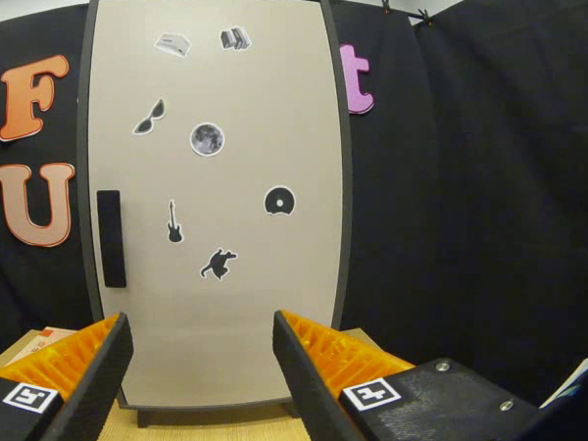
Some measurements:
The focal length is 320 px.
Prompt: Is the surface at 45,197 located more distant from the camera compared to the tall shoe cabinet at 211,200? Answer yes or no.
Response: Yes

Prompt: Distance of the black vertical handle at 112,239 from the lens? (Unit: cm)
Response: About 35.9cm

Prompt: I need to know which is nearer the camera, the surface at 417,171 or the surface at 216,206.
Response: The surface at 216,206

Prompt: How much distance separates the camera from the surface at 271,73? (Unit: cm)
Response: About 39.2cm

